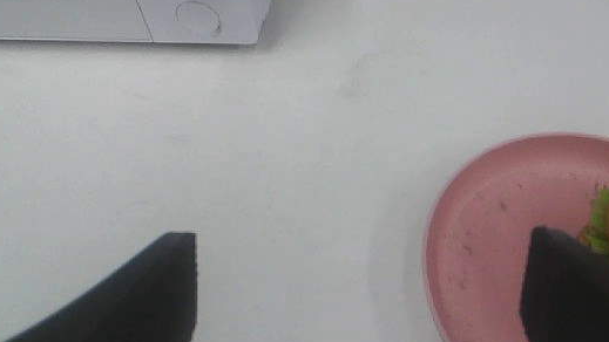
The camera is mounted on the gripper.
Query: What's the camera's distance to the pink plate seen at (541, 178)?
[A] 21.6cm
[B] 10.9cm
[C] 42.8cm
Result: [C]
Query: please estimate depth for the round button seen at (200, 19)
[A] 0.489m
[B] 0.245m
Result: [A]
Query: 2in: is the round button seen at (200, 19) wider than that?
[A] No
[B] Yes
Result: [A]
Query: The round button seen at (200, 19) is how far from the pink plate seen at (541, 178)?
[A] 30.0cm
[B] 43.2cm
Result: [A]
